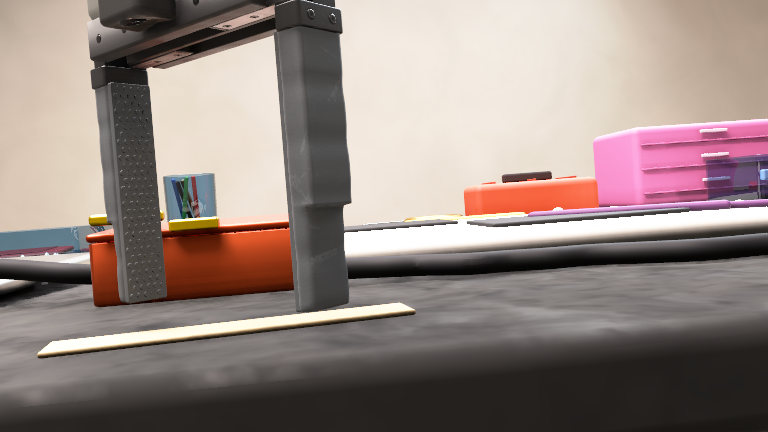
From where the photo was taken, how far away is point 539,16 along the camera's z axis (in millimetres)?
2759

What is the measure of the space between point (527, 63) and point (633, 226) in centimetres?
220.3

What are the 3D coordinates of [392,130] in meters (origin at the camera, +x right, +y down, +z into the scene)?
(0.032, -0.327, 2.705)

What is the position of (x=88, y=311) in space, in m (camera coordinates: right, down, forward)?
(-0.200, 0.065, 0.479)

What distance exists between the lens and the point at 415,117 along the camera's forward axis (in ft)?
8.90

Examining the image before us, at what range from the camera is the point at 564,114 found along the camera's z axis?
2775 mm

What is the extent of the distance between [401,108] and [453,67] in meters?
0.26

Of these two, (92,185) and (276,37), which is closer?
(276,37)

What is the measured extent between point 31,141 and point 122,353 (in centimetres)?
255.2

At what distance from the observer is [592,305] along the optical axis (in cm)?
35.3

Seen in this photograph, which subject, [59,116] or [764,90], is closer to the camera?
[59,116]

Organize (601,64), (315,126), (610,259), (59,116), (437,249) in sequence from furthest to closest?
(601,64) > (59,116) > (437,249) > (610,259) > (315,126)

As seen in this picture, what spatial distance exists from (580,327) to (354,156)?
7.921 feet

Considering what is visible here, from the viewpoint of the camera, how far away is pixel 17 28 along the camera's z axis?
8.390 ft

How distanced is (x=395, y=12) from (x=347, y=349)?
254.8 centimetres

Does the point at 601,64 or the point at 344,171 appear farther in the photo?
the point at 601,64

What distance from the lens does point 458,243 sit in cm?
64.4

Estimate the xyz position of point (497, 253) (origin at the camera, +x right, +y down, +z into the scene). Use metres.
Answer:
(0.082, 0.027, 0.510)

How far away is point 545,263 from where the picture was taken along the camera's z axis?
510 mm

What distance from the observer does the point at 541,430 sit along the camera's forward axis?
0.28 meters

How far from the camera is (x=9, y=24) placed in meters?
2.55

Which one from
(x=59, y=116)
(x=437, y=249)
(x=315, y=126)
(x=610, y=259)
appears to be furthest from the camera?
(x=59, y=116)

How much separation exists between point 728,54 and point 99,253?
291.0cm
